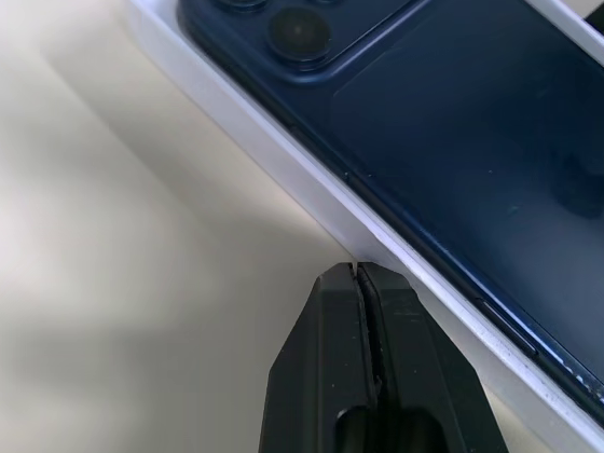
Prompt: Judging by depth only, is the spot at pixel (560, 424) nearer to the viewer than the spot at pixel (189, 225)?
Response: yes

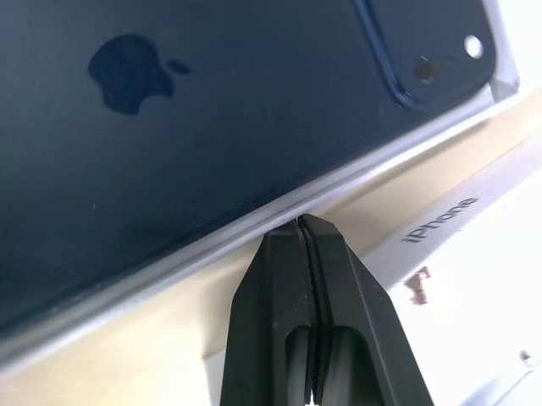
Prompt: Judging by depth only, is the spot at pixel (444, 243) nearer to the viewer than the spot at pixel (87, 249)?
Response: no

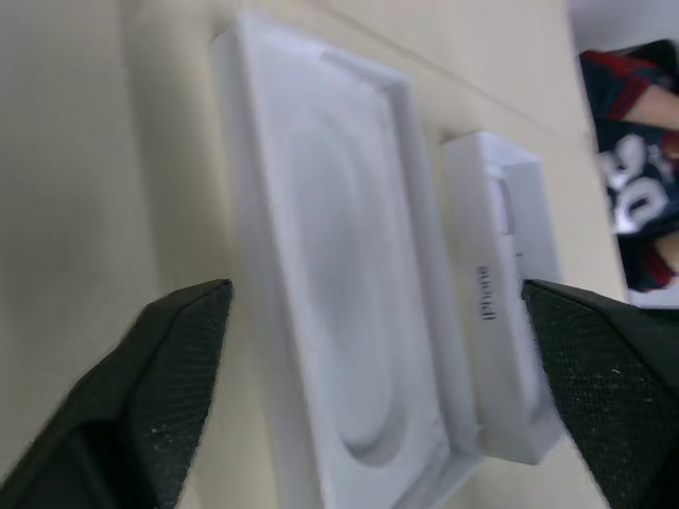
Prompt: Judging by depth only, is the spot at pixel (184, 332) nearer to the viewer than the spot at pixel (394, 454)?
Response: yes

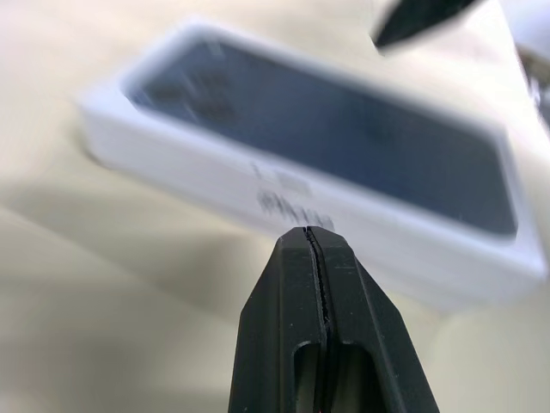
Prompt: Judging by depth only, is the spot at pixel (351, 289) nearer to the viewer than the spot at pixel (229, 140)?
Response: yes

